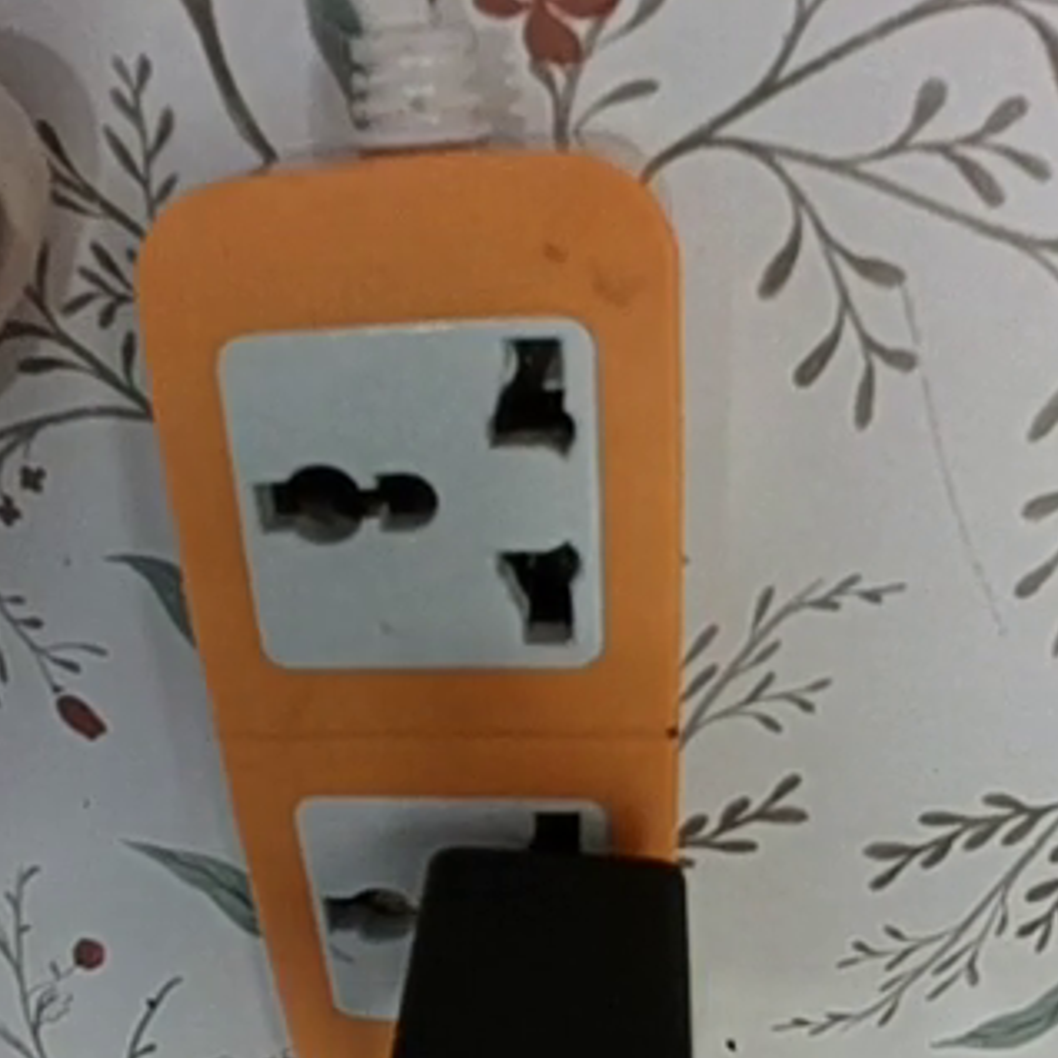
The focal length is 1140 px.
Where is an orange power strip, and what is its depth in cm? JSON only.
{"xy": [440, 237], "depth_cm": 8.9}
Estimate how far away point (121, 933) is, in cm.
17.7
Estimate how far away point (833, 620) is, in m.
0.137
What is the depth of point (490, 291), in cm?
9.1
